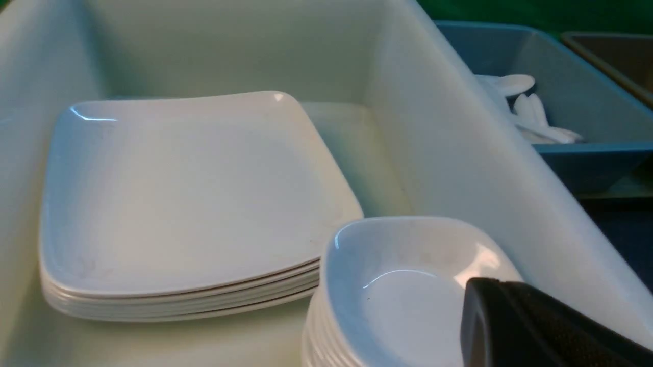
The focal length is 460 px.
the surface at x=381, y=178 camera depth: 0.499 m
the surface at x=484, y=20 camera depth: 0.637 m
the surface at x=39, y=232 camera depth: 0.331 m
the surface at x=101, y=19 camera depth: 0.465 m
